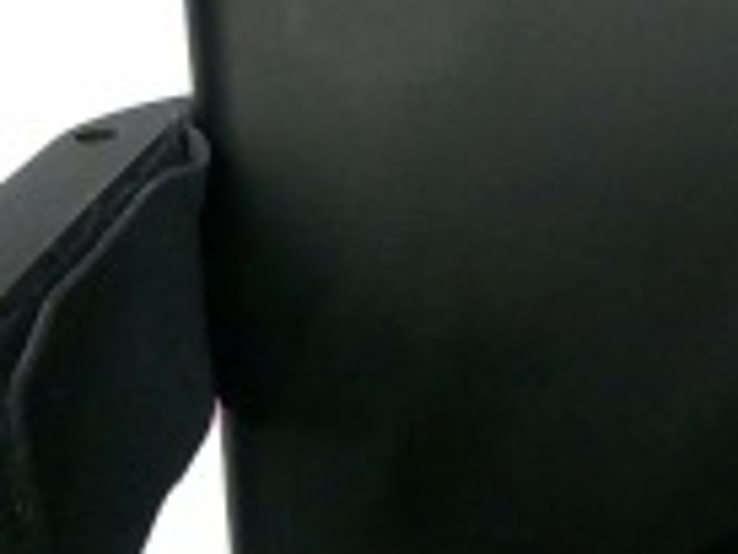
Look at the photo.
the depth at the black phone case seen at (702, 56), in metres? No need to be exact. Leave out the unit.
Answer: 0.07
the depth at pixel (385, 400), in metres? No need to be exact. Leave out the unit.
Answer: 0.08
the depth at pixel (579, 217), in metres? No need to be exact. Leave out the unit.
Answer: 0.08
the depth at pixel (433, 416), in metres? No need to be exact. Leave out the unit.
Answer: 0.08
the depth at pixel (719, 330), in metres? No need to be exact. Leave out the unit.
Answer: 0.08
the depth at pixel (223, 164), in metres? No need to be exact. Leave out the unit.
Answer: 0.08
